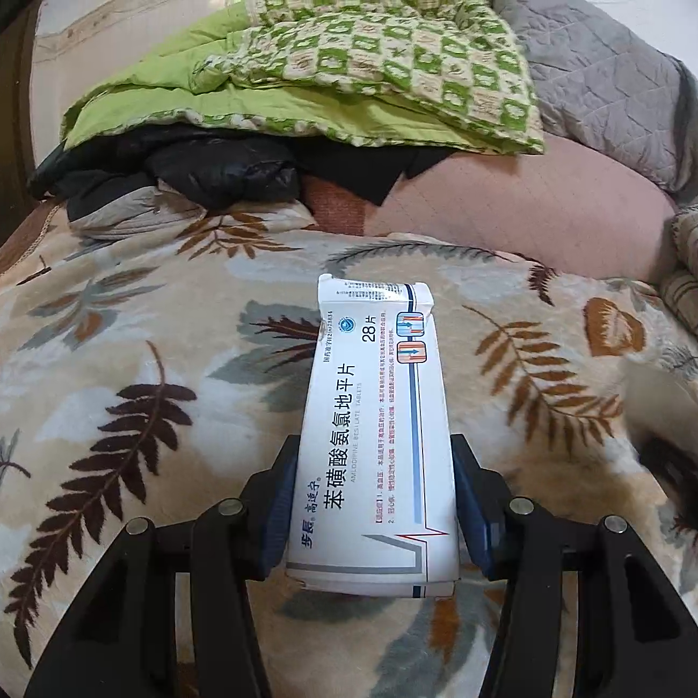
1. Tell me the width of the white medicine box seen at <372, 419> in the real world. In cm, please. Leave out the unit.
4.9
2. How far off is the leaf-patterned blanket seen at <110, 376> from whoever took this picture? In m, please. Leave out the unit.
0.173
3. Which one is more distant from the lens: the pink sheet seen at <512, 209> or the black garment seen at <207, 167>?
pink sheet
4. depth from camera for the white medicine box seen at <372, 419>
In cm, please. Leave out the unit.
10.9
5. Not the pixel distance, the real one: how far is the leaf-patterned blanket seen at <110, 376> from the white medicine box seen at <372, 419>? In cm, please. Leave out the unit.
19.3
